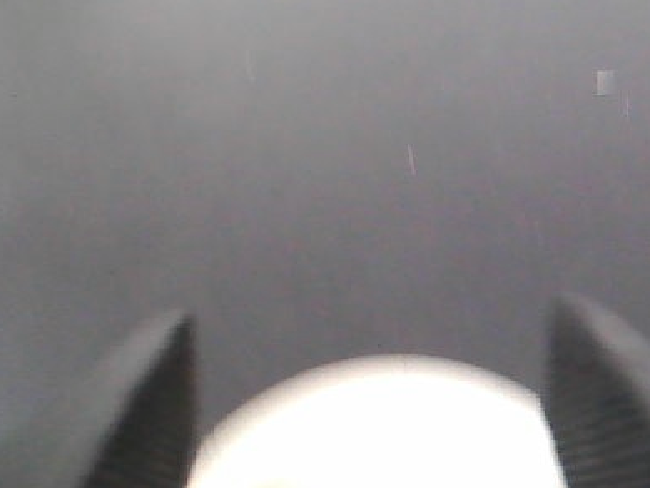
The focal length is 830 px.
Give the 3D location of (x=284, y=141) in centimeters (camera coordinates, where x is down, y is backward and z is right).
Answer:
(-4.7, -37.6, -1.8)

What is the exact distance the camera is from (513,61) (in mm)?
404

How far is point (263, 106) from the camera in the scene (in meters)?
0.401

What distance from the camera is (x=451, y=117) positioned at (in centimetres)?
37.3

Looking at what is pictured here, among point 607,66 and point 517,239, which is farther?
point 607,66

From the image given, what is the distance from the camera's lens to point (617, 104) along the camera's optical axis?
1.193 feet

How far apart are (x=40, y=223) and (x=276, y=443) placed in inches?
8.69

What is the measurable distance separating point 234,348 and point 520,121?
16.7 cm

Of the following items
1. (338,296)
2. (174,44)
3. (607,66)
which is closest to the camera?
(338,296)

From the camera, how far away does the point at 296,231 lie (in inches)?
12.86

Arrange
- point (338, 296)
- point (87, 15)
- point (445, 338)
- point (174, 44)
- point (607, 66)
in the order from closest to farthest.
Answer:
1. point (445, 338)
2. point (338, 296)
3. point (607, 66)
4. point (174, 44)
5. point (87, 15)

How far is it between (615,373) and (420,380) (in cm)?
17.1

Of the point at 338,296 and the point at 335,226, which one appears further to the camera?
the point at 335,226

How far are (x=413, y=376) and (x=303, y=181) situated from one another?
0.116m

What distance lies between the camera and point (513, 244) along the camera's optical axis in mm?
305

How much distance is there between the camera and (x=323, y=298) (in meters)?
0.298

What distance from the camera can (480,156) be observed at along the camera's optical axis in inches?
13.70

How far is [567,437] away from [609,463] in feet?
0.047

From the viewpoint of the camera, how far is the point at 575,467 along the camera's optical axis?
0.367ft

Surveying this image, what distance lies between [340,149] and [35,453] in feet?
0.950

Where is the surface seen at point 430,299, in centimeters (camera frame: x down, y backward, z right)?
(2.0, -29.0, 3.7)

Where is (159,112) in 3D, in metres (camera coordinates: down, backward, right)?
(-0.065, -0.410, -0.082)

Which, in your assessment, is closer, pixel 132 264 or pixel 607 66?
pixel 132 264
